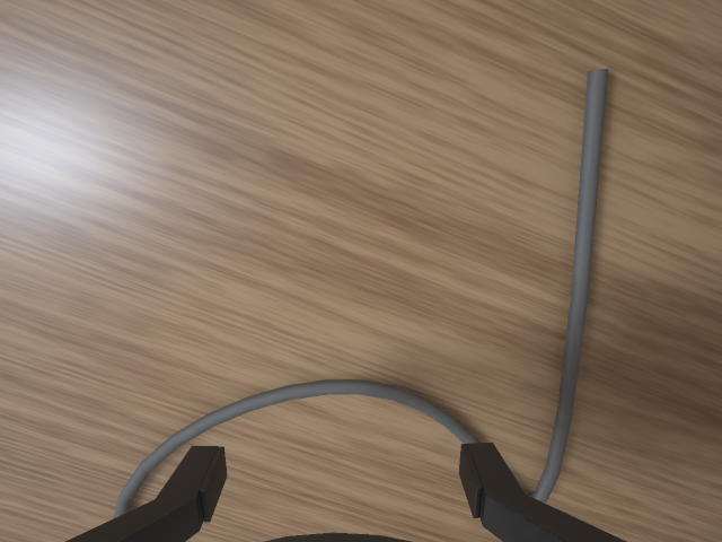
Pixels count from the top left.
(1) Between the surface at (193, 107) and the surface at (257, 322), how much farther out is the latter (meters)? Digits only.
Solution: 0.02
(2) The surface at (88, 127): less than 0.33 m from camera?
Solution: yes
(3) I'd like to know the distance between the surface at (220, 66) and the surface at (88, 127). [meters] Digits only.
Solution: 0.05
